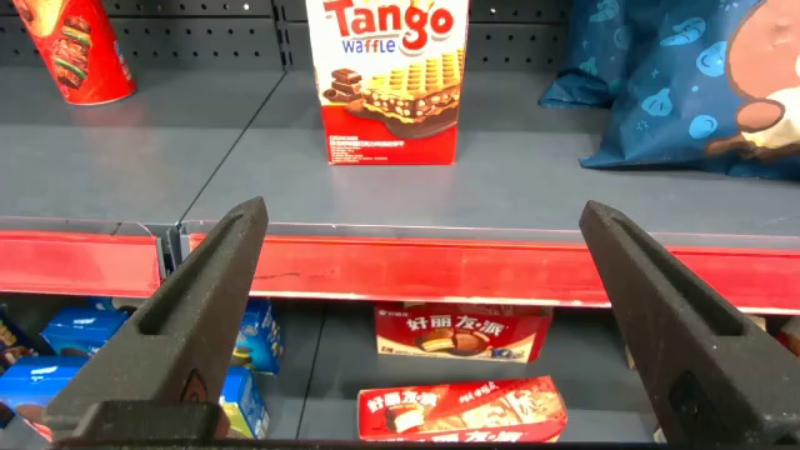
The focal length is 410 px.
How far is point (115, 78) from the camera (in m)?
0.40
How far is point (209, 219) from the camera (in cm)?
26.4
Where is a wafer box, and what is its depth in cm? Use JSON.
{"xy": [390, 76], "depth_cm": 26.7}
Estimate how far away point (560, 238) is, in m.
0.25
